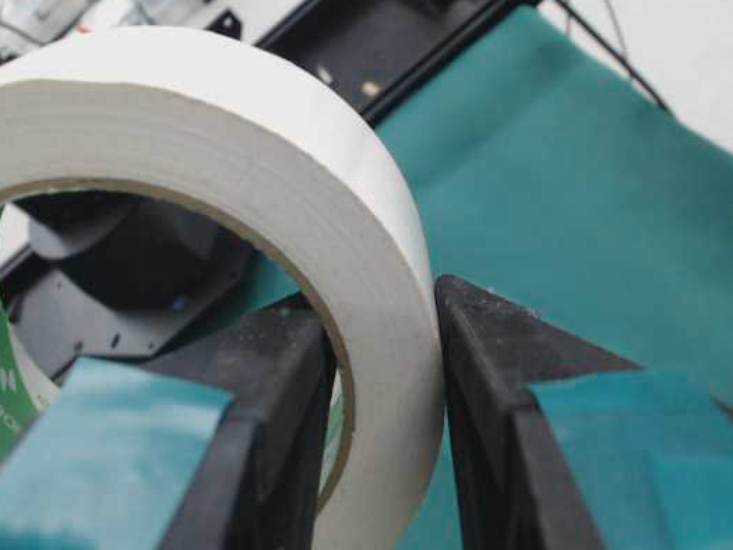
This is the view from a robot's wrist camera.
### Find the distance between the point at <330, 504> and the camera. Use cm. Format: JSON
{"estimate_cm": 14.2}

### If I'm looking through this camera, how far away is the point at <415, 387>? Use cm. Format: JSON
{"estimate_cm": 13.2}

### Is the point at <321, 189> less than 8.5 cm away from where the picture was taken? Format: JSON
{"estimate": false}

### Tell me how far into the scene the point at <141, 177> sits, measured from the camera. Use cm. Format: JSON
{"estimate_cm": 11.7}

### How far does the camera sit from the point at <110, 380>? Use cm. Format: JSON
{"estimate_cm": 8.5}

